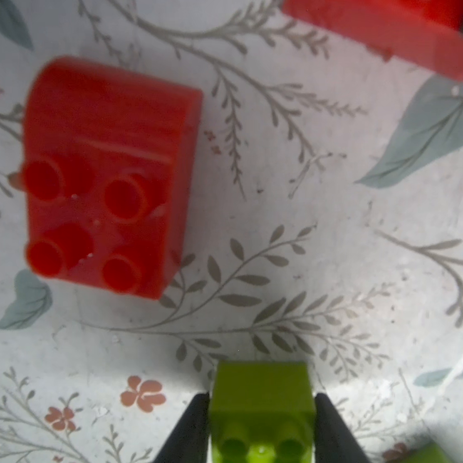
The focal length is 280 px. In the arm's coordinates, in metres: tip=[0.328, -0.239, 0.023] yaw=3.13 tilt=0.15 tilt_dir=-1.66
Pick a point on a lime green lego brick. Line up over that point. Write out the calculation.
Lime green lego brick: pixel (262, 414)
Spot straight below the gripper: (258, 406)
Gap right in the picture ~ 0.002 m
Gap up in the picture ~ 0.009 m, after correcting for the viewing angle (in raw pixels, the point is below the landing spot)
Picture right, in the arm's axes = (cos(yaw), sin(yaw)) = (cos(3.13), sin(3.13)) = (-1.000, 0.012)
Picture up, in the arm's axes = (-sin(yaw), cos(yaw)) = (-0.012, -1.000)
Move = gap right * picture right + gap up * picture up = 0.002 * (-1.000, 0.012) + 0.009 * (-0.012, -1.000) = (-0.002, -0.009) m
New position = tip + move = (0.328, -0.239) + (-0.002, -0.009) = (0.326, -0.248) m
Distance to move = sqrt((-0.002)**2 + (-0.009)**2) = 0.009 m
Lined up before moving (within 0.02 m)? 0.009 < 0.02, so yes
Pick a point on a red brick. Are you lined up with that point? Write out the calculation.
Red brick: pixel (105, 181)
Spot straight below the gripper: (258, 406)
Gap right in the picture ~ -0.033 m
Gap up in the picture ~ 0.072 m
Picture right, in the arm's axes = (cos(yaw), sin(yaw)) = (cos(3.13), sin(3.13)) = (-1.000, 0.012)
Picture up, in the arm's axes = (-sin(yaw), cos(yaw)) = (-0.012, -1.000)
Move = gap right * picture right + gap up * picture up = -0.033 * (-1.000, 0.012) + 0.072 * (-0.012, -1.000) = (0.032, -0.072) m
New position = tip + move = (0.328, -0.239) + (0.032, -0.072) = (0.360, -0.311) m
Distance to move = sqrt(0.032**2 + (-0.072)**2) = 0.079 m
Lined up (within 0.02 m)? 0.079 >= 0.02, so no
